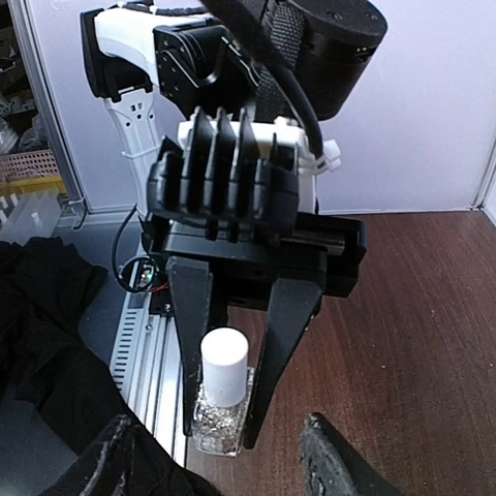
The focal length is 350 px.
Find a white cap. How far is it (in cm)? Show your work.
Location: (224, 345)
Opposite edges: (203, 367), (246, 367)
Span in the image = 246 - 203 = 43 px
Real span ≈ 1.4 cm
Distance from the camera = focal length * real span / span in the image = 350 * 1.4 / 43 = 11.4 cm
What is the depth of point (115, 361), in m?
0.513
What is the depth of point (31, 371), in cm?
42.7
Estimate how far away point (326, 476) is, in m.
0.071
